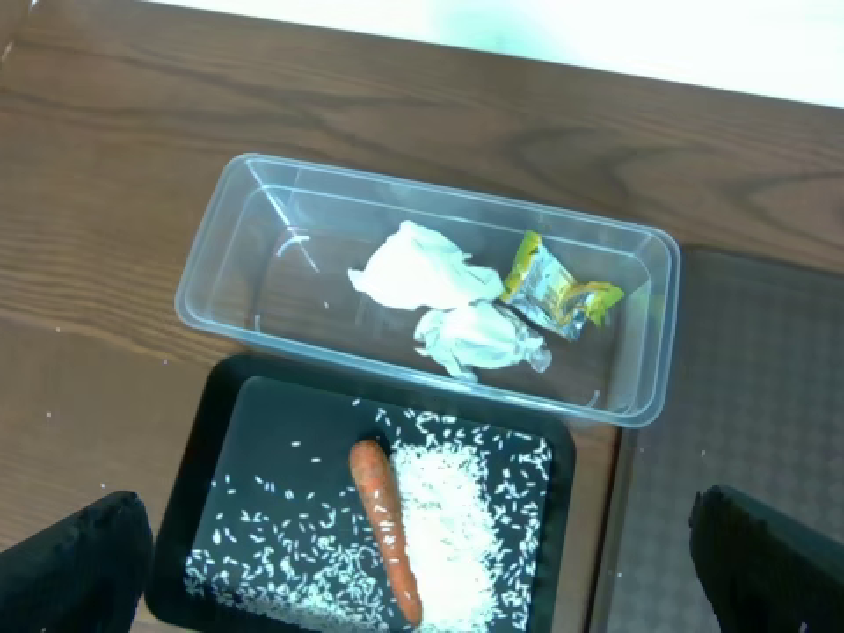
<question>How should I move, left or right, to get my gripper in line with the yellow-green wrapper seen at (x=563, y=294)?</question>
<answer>Right, that's it.</answer>
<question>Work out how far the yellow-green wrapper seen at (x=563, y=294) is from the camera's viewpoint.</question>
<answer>That's 43.2 cm.</answer>
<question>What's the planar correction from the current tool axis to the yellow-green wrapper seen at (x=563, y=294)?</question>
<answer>Move 11.2 cm to the right and 10.2 cm down.</answer>
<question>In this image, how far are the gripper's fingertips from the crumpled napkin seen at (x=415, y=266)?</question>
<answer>approx 33.1 cm</answer>
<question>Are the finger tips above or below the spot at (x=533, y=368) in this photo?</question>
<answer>In the photo, the finger tips are below the spot at (x=533, y=368).</answer>
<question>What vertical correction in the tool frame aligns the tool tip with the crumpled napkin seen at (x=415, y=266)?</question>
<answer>The gripper's vertical error to the crumpled napkin seen at (x=415, y=266), expressed in its own frame, is 7.8 cm down.</answer>
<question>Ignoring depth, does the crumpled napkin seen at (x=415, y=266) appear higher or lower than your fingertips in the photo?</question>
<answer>The crumpled napkin seen at (x=415, y=266) is higher in the photo.</answer>
